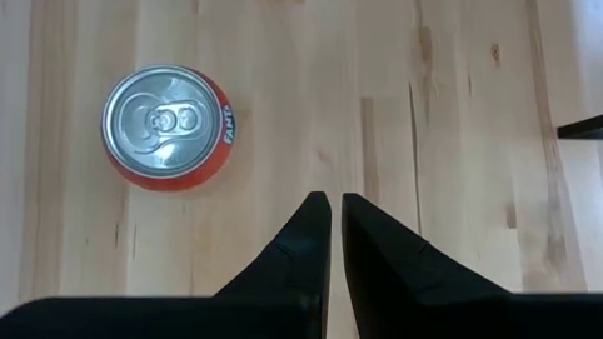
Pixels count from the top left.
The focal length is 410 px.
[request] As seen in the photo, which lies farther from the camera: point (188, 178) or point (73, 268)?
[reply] point (73, 268)
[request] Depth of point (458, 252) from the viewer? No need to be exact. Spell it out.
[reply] thirty-three centimetres
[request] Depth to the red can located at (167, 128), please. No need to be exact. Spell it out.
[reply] nineteen centimetres
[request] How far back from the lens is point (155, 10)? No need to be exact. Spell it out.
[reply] thirty-one centimetres
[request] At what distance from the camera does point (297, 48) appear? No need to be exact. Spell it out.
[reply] thirty-three centimetres
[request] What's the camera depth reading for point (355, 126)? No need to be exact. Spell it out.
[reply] thirty-three centimetres
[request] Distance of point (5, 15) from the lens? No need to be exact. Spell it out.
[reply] thirty centimetres
